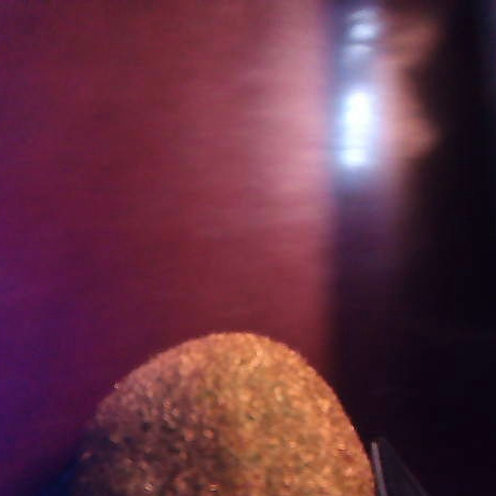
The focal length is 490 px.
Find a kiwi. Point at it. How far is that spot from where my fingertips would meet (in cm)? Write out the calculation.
Where the fingertips would meet: pixel (242, 448), depth ≈ 9.6 cm
Kiwi: pixel (224, 431), depth ≈ 7.6 cm
Ahead = object depth − fingertip depth = 7.6 − 9.6 = -2.0 cm
Right of the fingertips ≈ -0.1 cm
Down from the fingertips ≈ -1.0 cm
Distance = √(ahead² + right² + down²) = √((-2.0)² + (-0.1)² + (-1.0)²) = 2.2 cm
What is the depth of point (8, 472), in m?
0.111
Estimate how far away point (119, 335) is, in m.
0.124
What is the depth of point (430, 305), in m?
0.150
